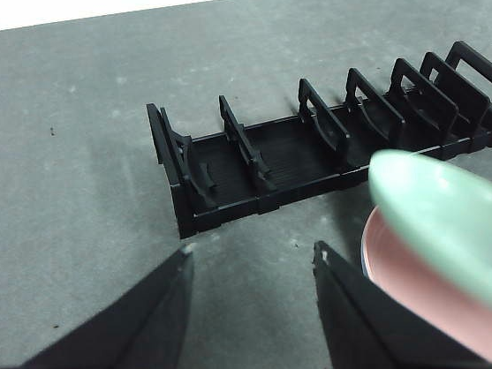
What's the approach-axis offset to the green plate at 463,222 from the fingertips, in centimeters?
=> 20.2 centimeters
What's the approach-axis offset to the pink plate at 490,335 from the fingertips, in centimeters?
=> 15.4 centimeters
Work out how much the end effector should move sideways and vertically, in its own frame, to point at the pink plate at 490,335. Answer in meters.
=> 0.193 meters to the right, 0.180 meters down
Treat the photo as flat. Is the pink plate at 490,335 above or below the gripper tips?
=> below
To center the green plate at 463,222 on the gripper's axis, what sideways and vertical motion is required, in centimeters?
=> 17.9 centimeters to the right, 10.3 centimeters down
